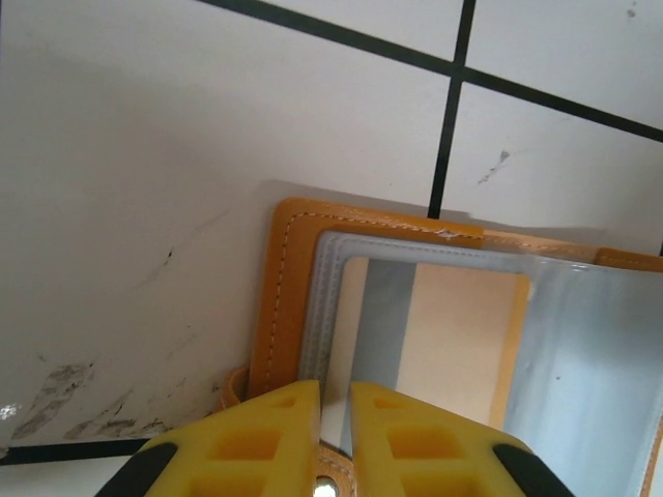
(1) how far away is pixel (286,21) from the tan card at (461,343)
Measure in millimetres. Just the number.
Solution: 90
(2) how far away is pixel (304,319) from pixel (368,345)
Measure in millimetres. Just the number.
Solution: 17
(3) how far away is pixel (65,141) from pixel (259,276)
Measure in millimetres. Just the number.
Solution: 48
